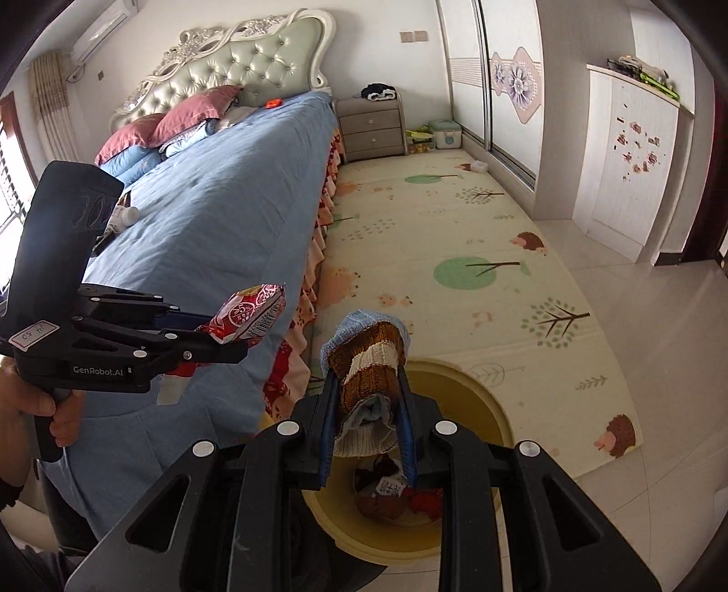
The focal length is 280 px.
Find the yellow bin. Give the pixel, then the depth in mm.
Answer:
(482, 401), 343 mm

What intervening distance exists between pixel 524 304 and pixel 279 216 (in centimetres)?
70.8

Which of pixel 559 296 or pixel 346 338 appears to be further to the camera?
pixel 559 296

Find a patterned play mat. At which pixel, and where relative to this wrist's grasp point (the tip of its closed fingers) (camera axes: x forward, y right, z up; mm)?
(455, 255), offset (785, 320, 210)

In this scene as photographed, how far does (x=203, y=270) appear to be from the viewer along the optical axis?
0.33m

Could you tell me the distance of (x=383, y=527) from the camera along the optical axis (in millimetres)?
391

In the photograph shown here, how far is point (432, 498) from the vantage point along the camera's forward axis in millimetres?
429

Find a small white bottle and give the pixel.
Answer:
(123, 219)

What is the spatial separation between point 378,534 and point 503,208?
1.24m

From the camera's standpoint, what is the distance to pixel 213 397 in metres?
0.28

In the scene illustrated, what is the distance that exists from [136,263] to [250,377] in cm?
22.9

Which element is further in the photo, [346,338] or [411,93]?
[411,93]

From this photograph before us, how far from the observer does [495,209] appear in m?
1.07

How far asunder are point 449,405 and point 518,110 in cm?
126.6

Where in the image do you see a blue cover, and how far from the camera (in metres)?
[219, 201], 0.387 metres

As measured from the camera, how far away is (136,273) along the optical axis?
0.25 metres

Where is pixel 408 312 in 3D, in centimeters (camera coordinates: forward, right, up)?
(79.1, 13.3, -1.8)

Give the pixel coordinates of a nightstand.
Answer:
[371,128]

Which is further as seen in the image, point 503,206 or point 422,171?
point 422,171

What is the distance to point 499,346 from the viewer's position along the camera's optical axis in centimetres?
66.6

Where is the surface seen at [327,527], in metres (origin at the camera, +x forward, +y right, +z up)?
(0.254, -0.041, -0.263)

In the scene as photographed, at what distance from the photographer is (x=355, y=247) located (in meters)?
1.03
